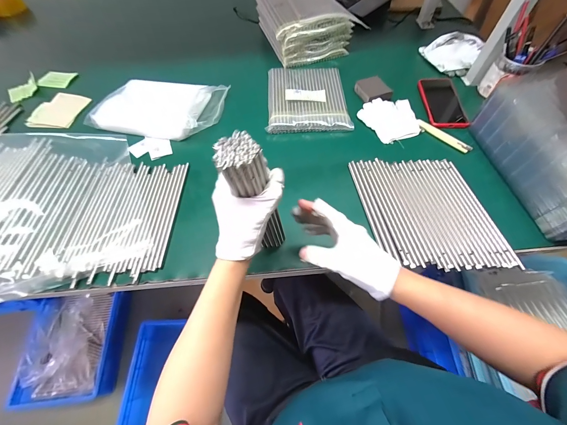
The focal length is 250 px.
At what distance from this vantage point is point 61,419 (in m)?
1.012

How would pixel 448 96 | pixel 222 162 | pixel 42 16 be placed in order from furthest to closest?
pixel 42 16
pixel 448 96
pixel 222 162

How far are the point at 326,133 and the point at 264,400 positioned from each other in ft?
1.797

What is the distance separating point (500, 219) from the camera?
1.556 feet

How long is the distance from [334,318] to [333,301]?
0.031m

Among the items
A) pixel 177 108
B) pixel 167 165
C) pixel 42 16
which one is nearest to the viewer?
pixel 167 165

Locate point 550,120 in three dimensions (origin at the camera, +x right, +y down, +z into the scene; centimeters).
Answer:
(42.0, -14.5, 39.3)

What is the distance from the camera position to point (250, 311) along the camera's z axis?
57.1 centimetres

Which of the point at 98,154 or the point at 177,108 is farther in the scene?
the point at 177,108

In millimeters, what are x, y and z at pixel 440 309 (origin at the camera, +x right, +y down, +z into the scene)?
(182, 112, 290)

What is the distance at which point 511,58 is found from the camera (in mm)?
497

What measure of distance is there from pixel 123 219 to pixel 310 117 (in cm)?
43.1

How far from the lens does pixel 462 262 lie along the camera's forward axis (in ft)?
1.278

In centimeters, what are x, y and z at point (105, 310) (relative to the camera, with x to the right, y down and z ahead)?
(-71.6, 39.3, 100.4)

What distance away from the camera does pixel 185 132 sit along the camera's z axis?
0.544m

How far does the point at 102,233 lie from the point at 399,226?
0.515 m

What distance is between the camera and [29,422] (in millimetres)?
925

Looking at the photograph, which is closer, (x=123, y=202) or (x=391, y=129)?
(x=123, y=202)

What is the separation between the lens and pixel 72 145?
1.573 ft

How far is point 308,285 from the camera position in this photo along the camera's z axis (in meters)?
0.505

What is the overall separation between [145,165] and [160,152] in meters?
0.044

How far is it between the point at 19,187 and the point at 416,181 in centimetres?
69.4

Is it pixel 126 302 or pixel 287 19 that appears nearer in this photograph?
pixel 287 19
